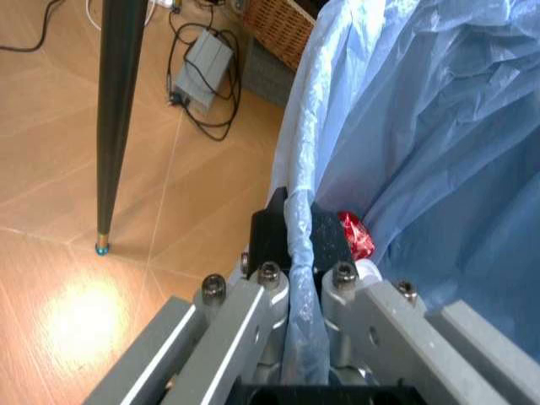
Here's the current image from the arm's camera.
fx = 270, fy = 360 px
Q1. how much further back is pixel column 197, row 72 compared to pixel column 420, row 171
Reply in plain English.
A1. Roughly 0.757 m farther from the camera.

Q2. Give an estimate of the distance between pixel column 420, row 171 and the light-blue bag at column 405, row 126. Reply in plain English.
A2. ~0.036 m

Q3. Estimate how far from the lens the light-blue bag at column 405, row 126 is. Reply in plain English.
A3. Roughly 0.209 m.

Q4. what is distance between pixel column 436, row 241 and pixel column 402, row 218
Reply in plain English.
A4. About 0.033 m, straight-line.

